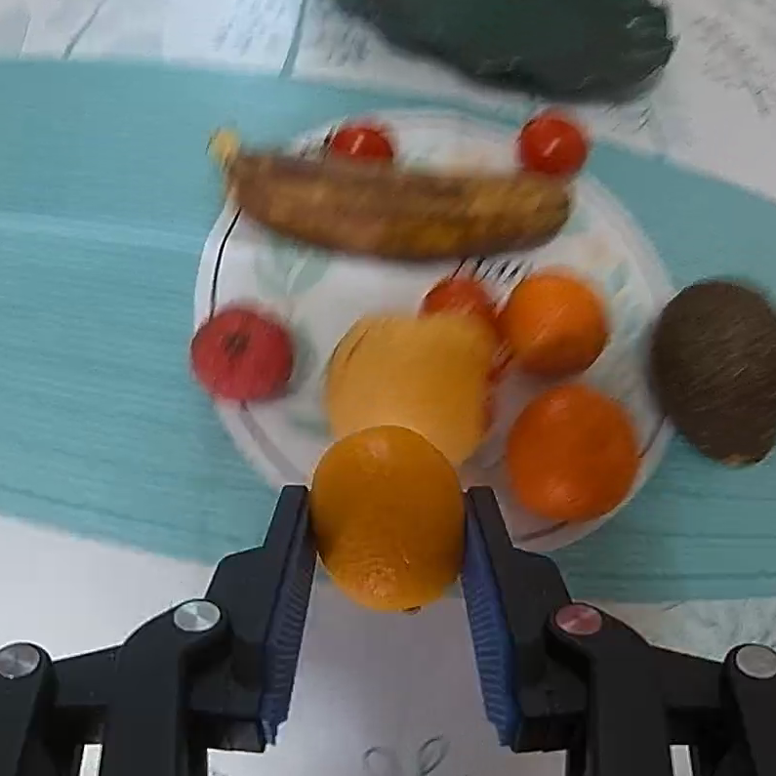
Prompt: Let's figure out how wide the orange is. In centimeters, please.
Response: 2.8

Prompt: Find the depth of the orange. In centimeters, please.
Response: 10.1

